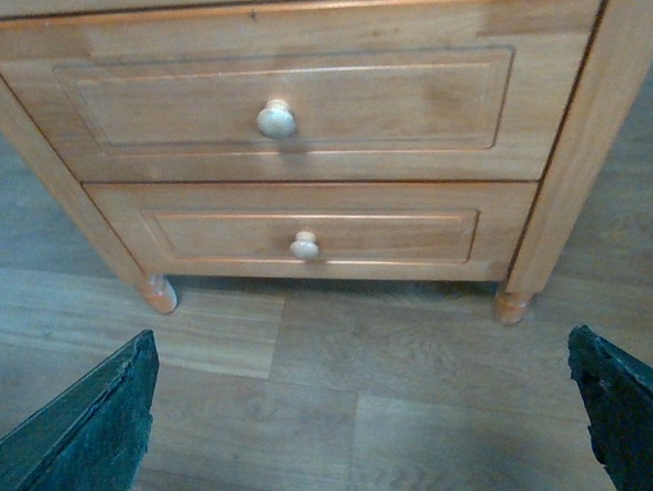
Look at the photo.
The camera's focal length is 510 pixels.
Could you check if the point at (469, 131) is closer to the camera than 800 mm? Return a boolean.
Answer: true
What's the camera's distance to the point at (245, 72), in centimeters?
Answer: 31.8 cm
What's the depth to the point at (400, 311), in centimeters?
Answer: 61.0 cm
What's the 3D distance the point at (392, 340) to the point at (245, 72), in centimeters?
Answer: 37.2 cm
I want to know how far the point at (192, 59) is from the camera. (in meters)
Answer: 0.313 m
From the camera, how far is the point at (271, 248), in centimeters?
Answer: 48.7 cm
